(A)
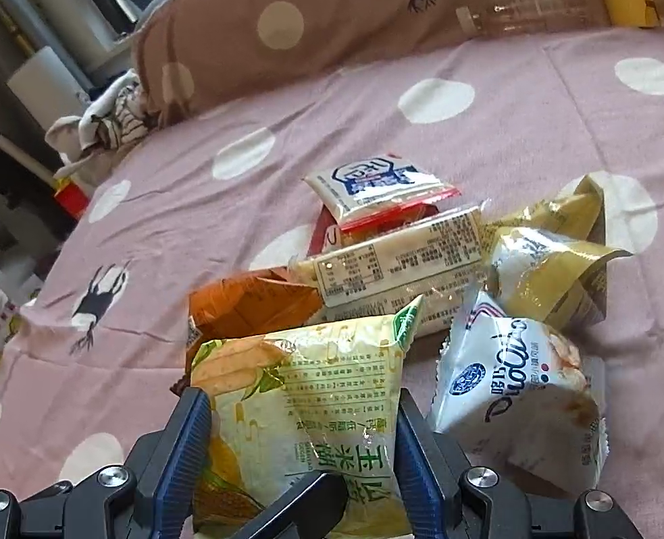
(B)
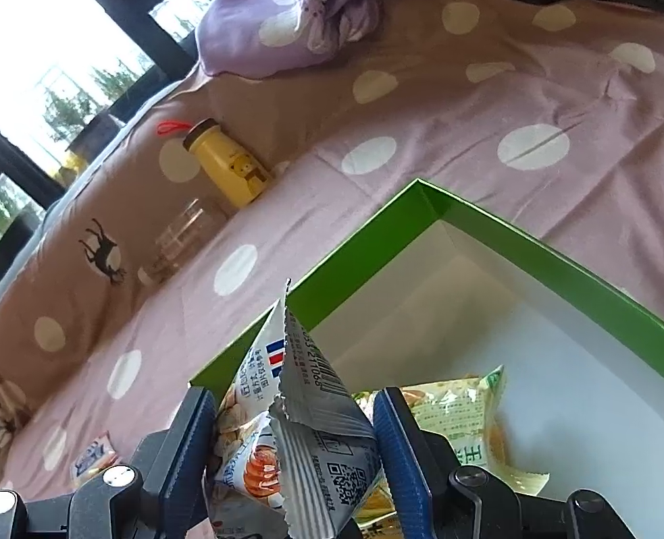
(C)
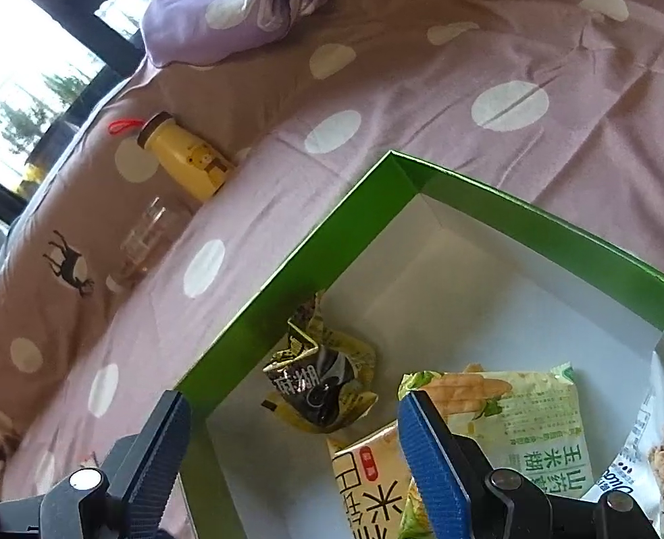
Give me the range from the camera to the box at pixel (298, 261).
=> approximately 22.4 centimeters
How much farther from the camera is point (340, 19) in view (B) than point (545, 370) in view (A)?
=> 39.8 centimeters
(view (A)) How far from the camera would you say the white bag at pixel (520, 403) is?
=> approximately 9.9 centimeters
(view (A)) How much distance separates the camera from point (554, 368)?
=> approximately 9.8 centimeters
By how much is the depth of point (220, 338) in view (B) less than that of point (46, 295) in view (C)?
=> 15.7 centimeters
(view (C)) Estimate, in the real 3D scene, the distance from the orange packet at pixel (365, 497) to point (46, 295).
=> approximately 61.5 centimeters
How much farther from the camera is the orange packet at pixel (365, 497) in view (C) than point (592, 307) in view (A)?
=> 2.3 centimeters
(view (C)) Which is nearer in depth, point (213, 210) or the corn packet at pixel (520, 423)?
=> the corn packet at pixel (520, 423)
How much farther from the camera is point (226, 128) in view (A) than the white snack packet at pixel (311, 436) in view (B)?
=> 35.7 centimeters
